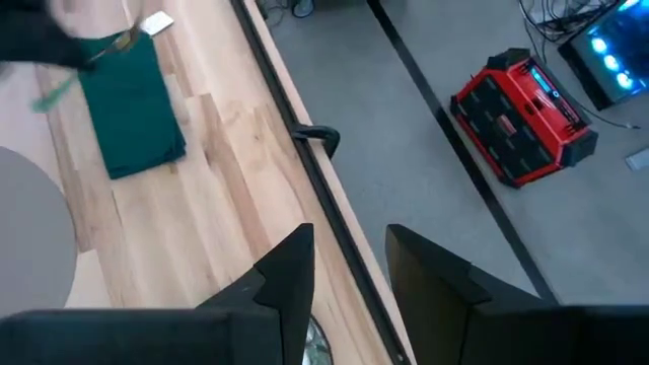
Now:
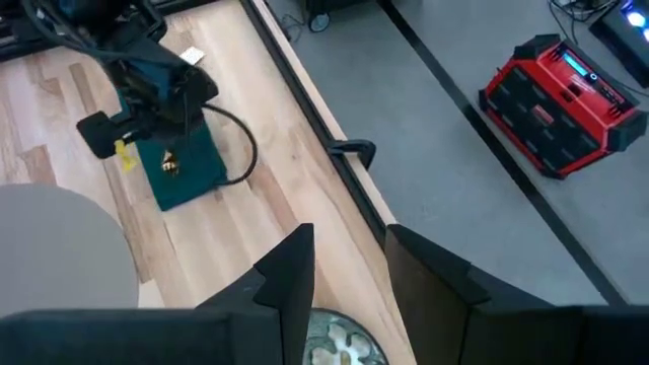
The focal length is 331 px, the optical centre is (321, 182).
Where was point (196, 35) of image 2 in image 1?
[168, 2]
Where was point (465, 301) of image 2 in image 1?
on the gripper
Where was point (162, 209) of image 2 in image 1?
[111, 177]
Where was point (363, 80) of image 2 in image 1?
[341, 71]
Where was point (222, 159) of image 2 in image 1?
[181, 131]
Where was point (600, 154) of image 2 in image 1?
[554, 168]
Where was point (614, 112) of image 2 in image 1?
[569, 129]
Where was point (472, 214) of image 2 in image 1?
[432, 214]
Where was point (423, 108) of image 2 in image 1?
[396, 106]
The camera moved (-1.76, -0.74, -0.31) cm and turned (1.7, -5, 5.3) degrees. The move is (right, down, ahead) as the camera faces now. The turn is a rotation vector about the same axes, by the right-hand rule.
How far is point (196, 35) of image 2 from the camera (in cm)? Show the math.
In image 1: (168, 2)
Lens distortion: small
Without the rotation = (168, 2) rotated by (-1.7, 5, -5.3) degrees = (189, 34)
Shift in x = 189 - 196 = -7 px, too small to triangulate
Estimated depth ~ 63.4 cm
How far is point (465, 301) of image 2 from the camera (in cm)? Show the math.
In image 1: it moves with the camera, so can't triangulate
Estimated depth ~ 6.0 cm
